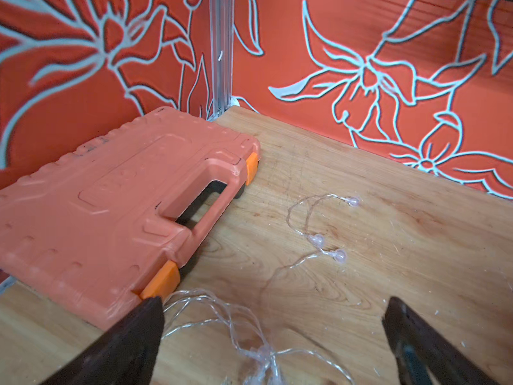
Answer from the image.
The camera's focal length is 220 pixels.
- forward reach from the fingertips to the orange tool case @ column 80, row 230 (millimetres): 95
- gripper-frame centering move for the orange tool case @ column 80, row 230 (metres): left 0.177, then down 0.034
